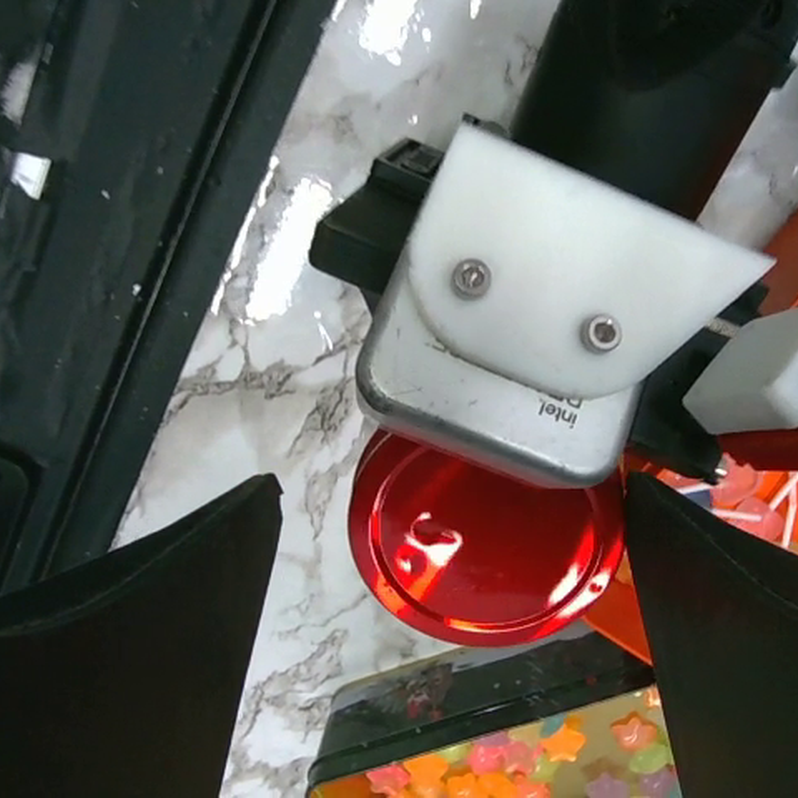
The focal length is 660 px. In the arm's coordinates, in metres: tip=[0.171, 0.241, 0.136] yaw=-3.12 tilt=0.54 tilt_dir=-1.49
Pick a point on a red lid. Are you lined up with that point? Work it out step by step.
Red lid: at (482, 557)
Where the gripper would land: (448, 488)
Error right in the picture ≈ 0.008 m
Error up in the picture ≈ -0.012 m
Picture right, in the arm's axes = (cos(yaw), sin(yaw)) = (cos(-3.12), sin(-3.12)) = (-1.000, -0.022)
Picture up, in the arm's axes = (-sin(yaw), cos(yaw)) = (0.022, -1.000)
Move = error right · picture right + error up · picture up = 0.008 · (-1.000, -0.022) + (-0.012) · (0.022, -1.000) = (-0.008, 0.012) m
New position = tip + move = (0.171, 0.241) + (-0.008, 0.012) = (0.163, 0.253) m
Length of the move = √((-0.008)² + 0.012²) = 0.014 m
Lined up (within 0.02 m)? 0.014 < 0.02, so yes
